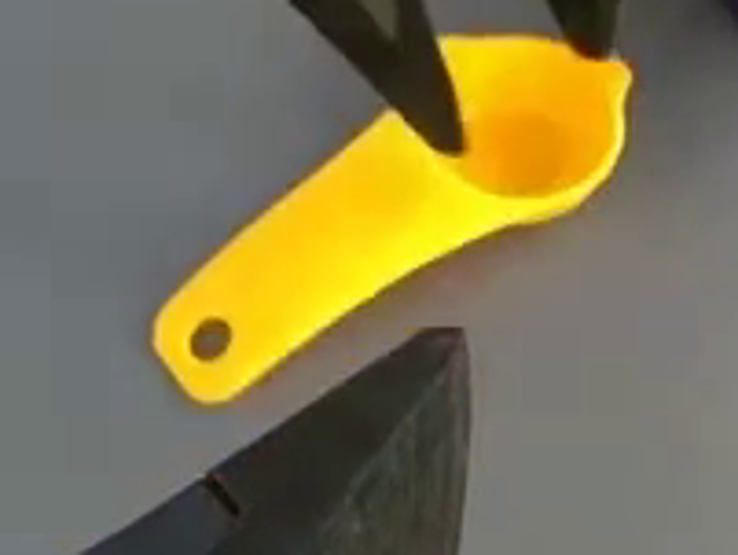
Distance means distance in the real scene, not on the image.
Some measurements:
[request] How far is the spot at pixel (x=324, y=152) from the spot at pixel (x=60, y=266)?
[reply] approx 69 mm
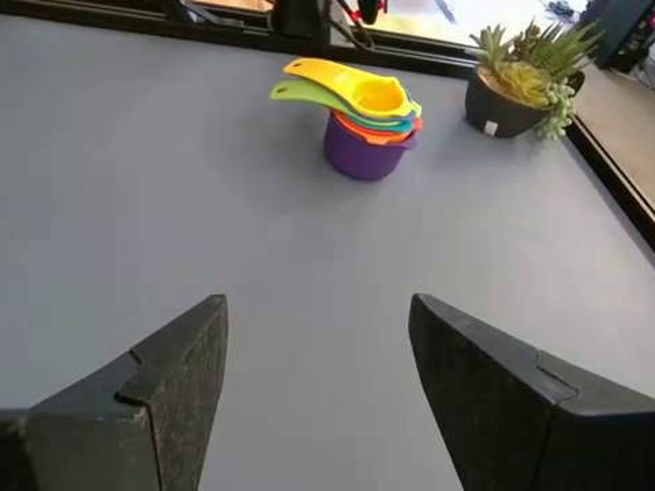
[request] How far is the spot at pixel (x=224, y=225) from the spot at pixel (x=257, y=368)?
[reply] approx 128 mm
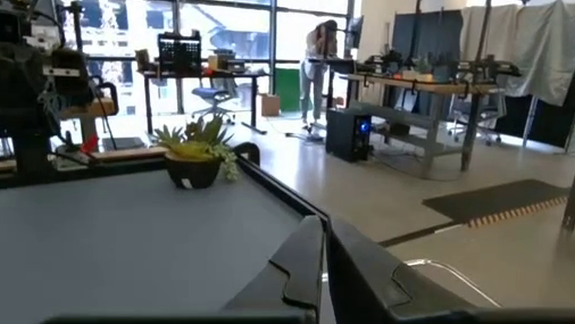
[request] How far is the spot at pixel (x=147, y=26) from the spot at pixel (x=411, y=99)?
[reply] approx 2949 mm
